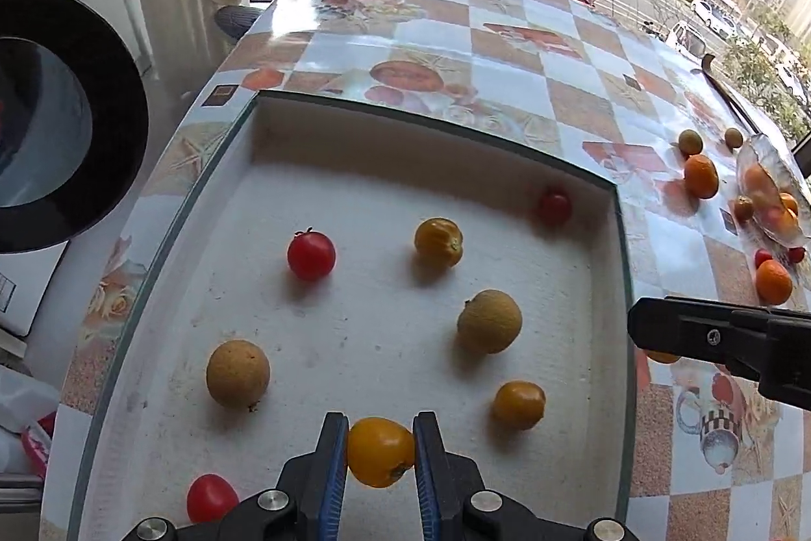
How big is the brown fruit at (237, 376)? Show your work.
Real size ≈ 2.6 cm
Edges: (237, 339), (237, 407)
Apparent size = 407 - 339 = 68 px
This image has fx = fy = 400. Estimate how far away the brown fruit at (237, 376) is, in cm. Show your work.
Depth = focal length · real size / apparent size = 400 · 2.6 / 68 = 15.3 cm
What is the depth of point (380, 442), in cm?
11.2
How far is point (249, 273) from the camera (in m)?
0.18
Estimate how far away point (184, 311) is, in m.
0.17
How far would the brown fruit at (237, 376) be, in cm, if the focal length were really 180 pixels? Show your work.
Depth = focal length · real size / apparent size = 180 · 2.6 / 68 = 6.9 cm
